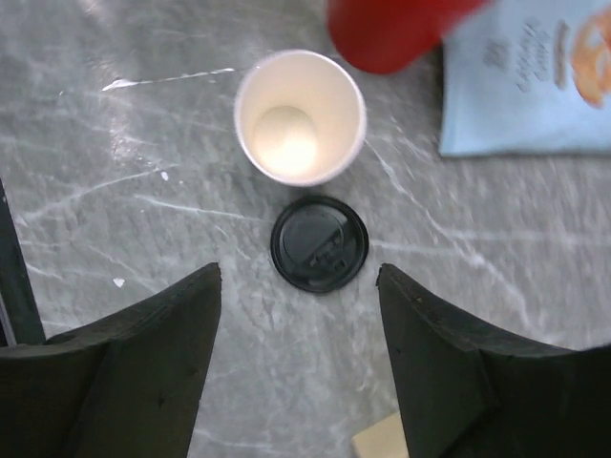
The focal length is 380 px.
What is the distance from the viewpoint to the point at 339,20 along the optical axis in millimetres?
328

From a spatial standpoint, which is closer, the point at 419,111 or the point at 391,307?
the point at 391,307

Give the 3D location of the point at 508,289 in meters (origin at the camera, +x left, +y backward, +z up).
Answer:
(-0.219, -0.418, -0.071)

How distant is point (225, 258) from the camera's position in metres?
0.360

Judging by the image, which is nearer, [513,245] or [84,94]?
[84,94]

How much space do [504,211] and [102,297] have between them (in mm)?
417

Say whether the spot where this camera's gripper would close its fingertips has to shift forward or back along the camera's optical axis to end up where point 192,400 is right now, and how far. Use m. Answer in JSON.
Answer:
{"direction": "back", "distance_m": 0.033}

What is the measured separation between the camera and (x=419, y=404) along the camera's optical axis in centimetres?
9.3

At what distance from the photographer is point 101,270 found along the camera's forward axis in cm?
34.1

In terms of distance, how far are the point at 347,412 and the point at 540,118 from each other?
363 mm

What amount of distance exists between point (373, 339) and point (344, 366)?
1.66 inches

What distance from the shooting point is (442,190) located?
0.393 m

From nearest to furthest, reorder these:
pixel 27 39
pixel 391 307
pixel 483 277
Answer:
pixel 391 307
pixel 27 39
pixel 483 277

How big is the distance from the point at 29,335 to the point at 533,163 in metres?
0.533

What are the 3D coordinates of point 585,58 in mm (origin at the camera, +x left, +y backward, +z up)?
(-273, -371, 168)

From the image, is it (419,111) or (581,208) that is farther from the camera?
(581,208)

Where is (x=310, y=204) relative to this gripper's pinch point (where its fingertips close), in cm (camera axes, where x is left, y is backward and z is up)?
(-0.3, -21.2, 4.0)

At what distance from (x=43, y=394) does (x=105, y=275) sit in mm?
327

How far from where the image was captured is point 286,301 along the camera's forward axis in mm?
374

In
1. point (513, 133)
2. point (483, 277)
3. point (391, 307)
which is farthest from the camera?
point (483, 277)

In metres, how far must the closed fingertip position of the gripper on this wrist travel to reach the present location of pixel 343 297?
0.244

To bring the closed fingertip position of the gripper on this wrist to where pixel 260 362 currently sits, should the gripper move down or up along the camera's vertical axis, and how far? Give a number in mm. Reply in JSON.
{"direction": "down", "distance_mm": 117}

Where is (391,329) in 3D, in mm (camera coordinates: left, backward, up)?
(-27, -127, -35)

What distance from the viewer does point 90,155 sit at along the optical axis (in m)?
0.331

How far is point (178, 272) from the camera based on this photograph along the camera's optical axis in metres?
0.353

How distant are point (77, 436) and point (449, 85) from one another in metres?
0.382

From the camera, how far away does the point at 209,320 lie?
0.439 ft
